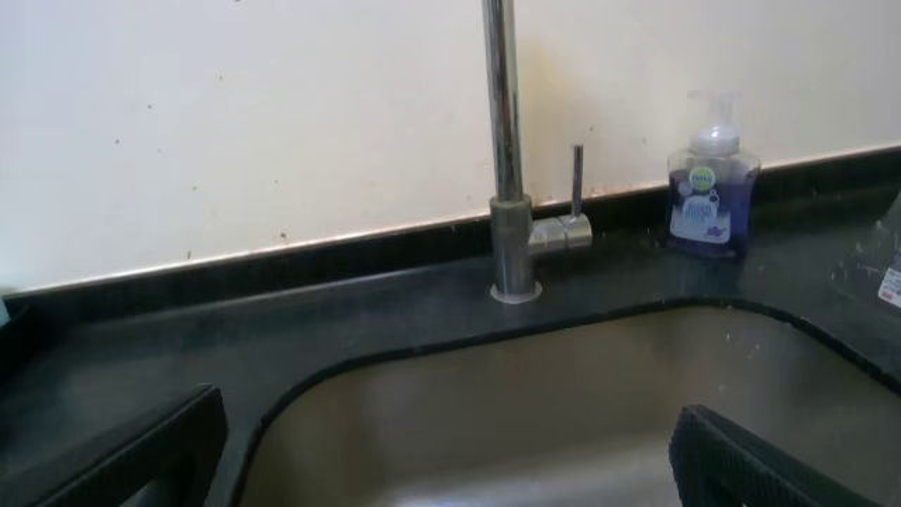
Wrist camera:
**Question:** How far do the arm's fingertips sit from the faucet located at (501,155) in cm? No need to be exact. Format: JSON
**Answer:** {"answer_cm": 32}

